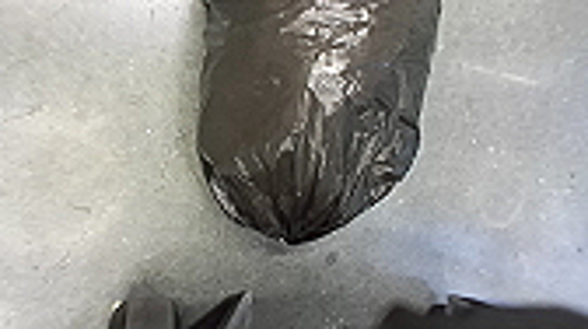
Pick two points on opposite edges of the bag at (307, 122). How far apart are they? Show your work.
Actual size ≈ 23.7 cm
Opposite edges: (201, 122), (418, 122)
Size in pixels = 418 - 201 = 217 px
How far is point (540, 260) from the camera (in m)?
0.865
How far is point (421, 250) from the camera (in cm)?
65.6
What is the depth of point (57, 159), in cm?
38.4
